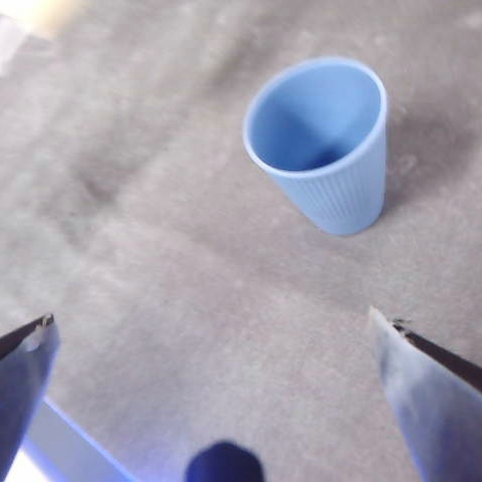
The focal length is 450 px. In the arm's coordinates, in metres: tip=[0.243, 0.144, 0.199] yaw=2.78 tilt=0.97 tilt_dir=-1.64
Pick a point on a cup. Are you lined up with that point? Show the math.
Cup: pixel (315, 121)
Where the gripper would land if lowered straight down: (331, 427)
Offset right in the picture ≈ 0.027 m (as if seen from straight overhead; perspective puts the point's pixel left of the landing spot)
Offset up in the picture ≈ 0.176 m
Picture right, in the arm's axes = (cos(yaw), sin(yaw)) = (cos(2.78), sin(2.78)) = (-0.935, 0.354)
Picture up, in the arm's axes = (-sin(yaw), cos(yaw)) = (-0.354, -0.935)
Move = offset right · picture right + offset up · picture up = 0.027 · (-0.935, 0.354) + 0.176 · (-0.354, -0.935) = (-0.088, -0.155) m
Target = tip + move = (0.243, 0.144) + (-0.088, -0.155) = (0.155, -0.011) m
Length of the move = √((-0.088)² + (-0.155)²) = 0.178 m
Lined up (within 0.02 m)? 0.178 ≥ 0.02, so no
